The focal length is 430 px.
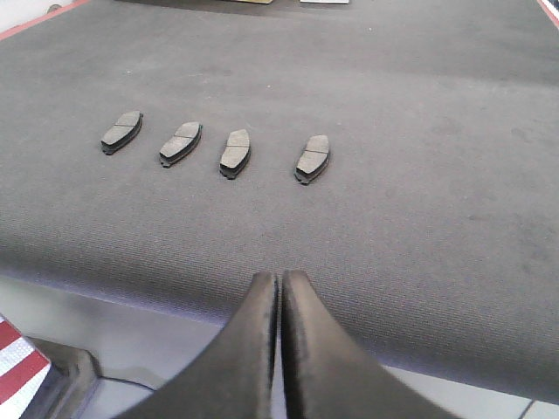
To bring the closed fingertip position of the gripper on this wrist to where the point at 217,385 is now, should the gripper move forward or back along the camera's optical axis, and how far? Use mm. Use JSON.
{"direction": "back", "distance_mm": 54}

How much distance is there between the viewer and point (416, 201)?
54.0 cm

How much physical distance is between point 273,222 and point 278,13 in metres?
0.837

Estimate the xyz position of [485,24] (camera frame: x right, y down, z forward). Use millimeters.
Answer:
(535, -441, 1111)

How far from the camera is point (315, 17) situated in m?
1.146

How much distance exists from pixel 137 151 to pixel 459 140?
48.0cm

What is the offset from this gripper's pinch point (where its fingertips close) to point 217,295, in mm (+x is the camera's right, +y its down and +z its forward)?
(-62, 74, 328)

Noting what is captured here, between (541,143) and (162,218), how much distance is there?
561 millimetres

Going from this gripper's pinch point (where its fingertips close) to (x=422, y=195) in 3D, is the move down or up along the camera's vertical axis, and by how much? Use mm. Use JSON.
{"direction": "up", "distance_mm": 30}

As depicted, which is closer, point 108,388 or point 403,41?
point 403,41

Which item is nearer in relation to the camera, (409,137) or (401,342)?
(401,342)

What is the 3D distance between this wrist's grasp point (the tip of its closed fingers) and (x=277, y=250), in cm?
35.5

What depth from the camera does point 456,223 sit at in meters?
0.508

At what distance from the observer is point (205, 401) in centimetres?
6.1

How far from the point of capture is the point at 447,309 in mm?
422

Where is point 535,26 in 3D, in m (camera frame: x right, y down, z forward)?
(0.659, -0.433, 1.099)

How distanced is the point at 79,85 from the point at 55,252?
420mm

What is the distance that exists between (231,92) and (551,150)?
1.709ft

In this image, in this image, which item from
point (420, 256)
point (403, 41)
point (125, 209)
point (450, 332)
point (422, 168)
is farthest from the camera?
point (403, 41)

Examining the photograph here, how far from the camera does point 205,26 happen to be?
107.2 centimetres

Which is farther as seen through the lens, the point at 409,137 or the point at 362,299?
the point at 409,137

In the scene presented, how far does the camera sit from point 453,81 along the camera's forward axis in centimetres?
82.5

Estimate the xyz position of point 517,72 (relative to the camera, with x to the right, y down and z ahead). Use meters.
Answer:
(0.480, -0.246, 0.863)

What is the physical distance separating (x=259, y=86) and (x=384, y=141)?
0.272 metres

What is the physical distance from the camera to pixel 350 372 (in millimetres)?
70

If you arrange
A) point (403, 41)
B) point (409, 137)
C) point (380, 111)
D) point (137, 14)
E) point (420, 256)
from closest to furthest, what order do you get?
point (420, 256) → point (409, 137) → point (380, 111) → point (403, 41) → point (137, 14)

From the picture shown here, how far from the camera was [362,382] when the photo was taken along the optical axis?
0.067 m
